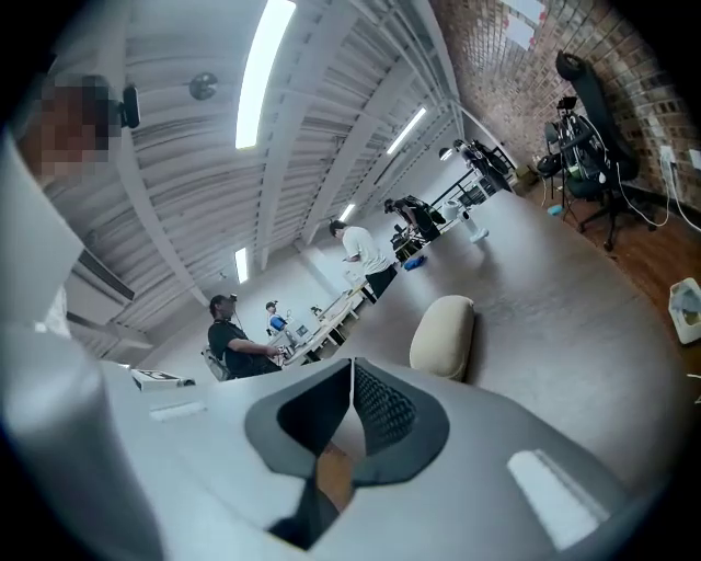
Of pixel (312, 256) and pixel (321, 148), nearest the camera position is pixel (321, 148).
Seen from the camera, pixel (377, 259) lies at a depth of 1.9 m.
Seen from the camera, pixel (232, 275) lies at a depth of 3.7 m.
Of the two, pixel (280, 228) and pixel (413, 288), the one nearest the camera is pixel (413, 288).
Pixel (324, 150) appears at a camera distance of 2.6 m.
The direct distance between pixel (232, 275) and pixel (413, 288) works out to 4.5 m.
